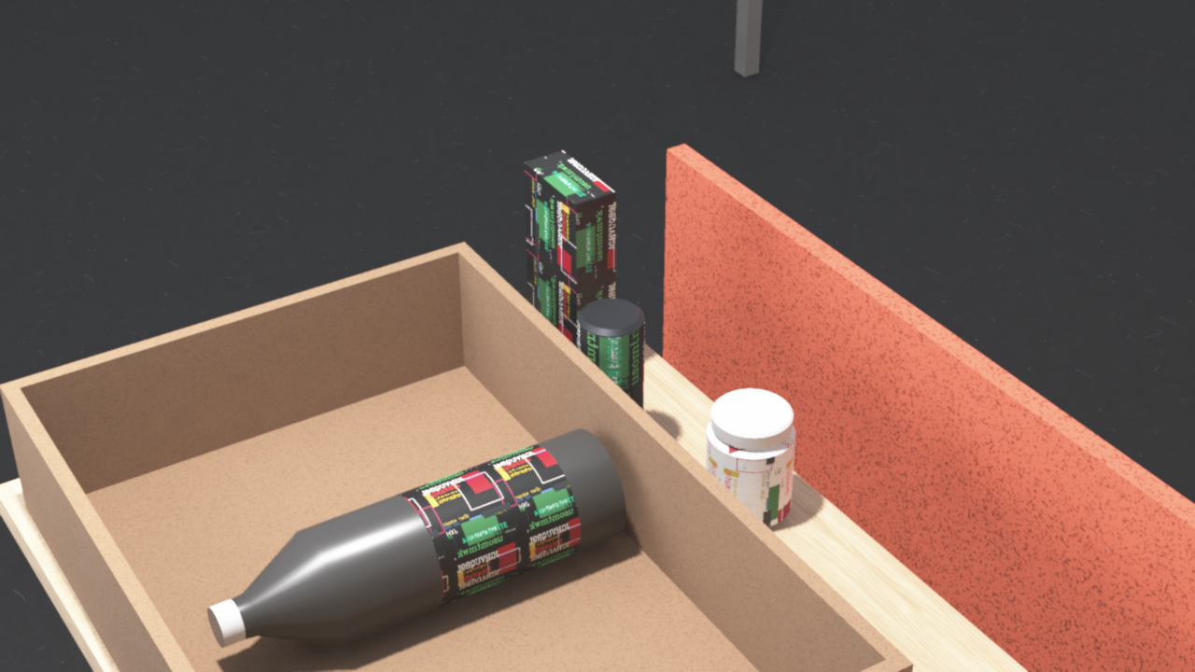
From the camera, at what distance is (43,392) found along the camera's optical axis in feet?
4.829

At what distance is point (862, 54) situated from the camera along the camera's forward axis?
3707 mm

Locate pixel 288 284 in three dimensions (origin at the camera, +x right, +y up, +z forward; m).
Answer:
(-0.488, 0.082, 3.031)

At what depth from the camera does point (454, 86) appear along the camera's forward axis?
11.813ft

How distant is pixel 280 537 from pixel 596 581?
251 mm

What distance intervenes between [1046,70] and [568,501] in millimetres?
2474

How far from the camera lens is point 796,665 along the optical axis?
131.8cm

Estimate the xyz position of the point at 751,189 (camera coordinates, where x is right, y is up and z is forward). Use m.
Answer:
(0.262, 0.250, 3.276)

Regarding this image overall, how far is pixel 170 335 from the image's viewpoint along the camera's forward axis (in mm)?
1517

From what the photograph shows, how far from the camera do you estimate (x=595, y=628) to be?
1407 millimetres

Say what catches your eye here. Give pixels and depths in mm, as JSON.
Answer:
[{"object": "bottle", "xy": [431, 545], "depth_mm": 1372}]

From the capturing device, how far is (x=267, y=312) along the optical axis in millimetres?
1546

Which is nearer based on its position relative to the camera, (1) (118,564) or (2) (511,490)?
(1) (118,564)

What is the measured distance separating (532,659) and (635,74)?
237.7 centimetres

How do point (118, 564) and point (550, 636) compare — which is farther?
point (550, 636)

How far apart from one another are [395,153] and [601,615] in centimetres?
206.7

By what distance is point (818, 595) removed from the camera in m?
1.263

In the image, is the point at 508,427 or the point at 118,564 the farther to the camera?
the point at 508,427
